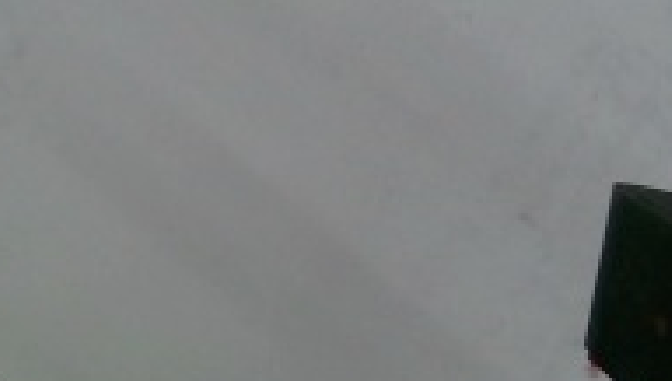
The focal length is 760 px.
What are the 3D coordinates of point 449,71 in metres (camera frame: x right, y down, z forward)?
(0.030, -0.033, 0.217)

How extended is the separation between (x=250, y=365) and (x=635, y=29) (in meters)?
0.138

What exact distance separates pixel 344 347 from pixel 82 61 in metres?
0.108

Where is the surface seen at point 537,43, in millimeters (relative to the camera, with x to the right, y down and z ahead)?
(53, -40, 220)

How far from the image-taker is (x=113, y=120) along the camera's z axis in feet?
0.680

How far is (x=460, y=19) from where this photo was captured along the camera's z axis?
0.718ft

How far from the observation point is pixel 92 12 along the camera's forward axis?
8.26 inches

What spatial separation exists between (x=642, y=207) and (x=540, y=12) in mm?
137

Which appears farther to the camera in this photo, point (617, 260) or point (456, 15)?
point (456, 15)

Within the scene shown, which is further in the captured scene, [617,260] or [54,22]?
[54,22]

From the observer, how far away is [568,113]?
21.9 cm

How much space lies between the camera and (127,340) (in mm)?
202

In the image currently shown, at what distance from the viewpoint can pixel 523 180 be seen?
0.216 m

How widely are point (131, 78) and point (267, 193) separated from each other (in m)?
0.051

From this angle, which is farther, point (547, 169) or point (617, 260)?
point (547, 169)

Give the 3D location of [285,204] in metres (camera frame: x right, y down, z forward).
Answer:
(-0.015, 0.004, 0.209)

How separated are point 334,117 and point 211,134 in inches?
1.34

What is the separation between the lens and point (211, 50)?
0.212m

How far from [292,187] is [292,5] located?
52mm

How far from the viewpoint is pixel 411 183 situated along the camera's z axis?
8.38 inches

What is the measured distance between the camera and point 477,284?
21.2cm
